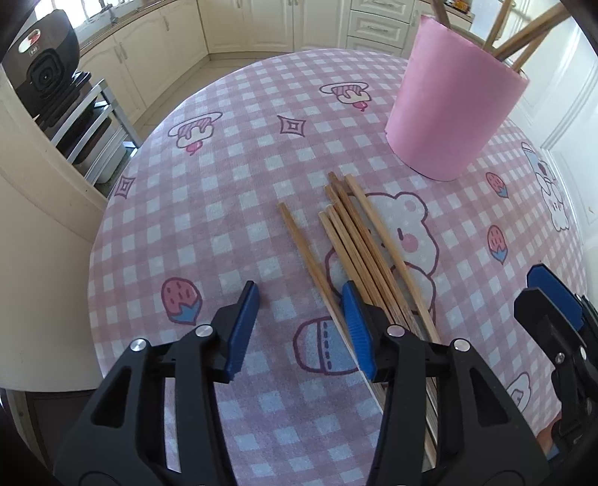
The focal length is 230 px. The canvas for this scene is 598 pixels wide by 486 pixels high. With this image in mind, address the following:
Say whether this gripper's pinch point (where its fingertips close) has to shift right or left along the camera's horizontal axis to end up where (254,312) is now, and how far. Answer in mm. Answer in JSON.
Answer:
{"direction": "left", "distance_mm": 22}

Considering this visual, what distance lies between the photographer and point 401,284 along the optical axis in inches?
4.85

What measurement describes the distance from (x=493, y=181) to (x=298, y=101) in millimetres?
201

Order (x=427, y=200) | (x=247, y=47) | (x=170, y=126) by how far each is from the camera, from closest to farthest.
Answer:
(x=427, y=200) < (x=170, y=126) < (x=247, y=47)

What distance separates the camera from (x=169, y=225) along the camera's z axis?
13.8 centimetres

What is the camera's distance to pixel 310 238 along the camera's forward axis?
13.5 cm

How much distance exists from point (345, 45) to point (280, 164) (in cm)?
173.7

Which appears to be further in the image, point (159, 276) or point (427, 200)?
point (427, 200)

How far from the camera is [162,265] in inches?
5.00

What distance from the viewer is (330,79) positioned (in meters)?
0.207

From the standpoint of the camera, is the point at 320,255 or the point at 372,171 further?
the point at 372,171

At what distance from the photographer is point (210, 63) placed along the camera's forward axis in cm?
151.9

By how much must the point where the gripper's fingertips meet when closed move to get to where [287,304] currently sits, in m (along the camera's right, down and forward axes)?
(-0.007, 0.005, -0.010)

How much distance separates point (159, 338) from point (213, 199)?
0.097m

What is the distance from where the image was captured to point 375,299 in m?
0.117

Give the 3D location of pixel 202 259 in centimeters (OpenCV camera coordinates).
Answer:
(-5.9, 1.7, 13.0)

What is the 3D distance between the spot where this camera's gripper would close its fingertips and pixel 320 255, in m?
0.023

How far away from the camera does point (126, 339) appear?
0.106m

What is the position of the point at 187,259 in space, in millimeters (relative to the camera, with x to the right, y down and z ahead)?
(-70, 18, 129)

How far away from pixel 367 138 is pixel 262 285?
5.36 inches

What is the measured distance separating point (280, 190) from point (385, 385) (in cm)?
13.5

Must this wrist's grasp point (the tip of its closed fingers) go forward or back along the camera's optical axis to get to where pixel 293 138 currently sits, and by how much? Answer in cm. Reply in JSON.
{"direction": "forward", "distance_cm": 3.8}

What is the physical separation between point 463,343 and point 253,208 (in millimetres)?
134

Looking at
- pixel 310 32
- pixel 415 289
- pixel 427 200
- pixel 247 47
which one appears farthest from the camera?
pixel 247 47

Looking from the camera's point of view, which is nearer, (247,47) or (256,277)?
(256,277)

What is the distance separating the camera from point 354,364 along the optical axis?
106 millimetres

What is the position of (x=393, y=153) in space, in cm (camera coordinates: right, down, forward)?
(7.3, -6.0, 16.4)
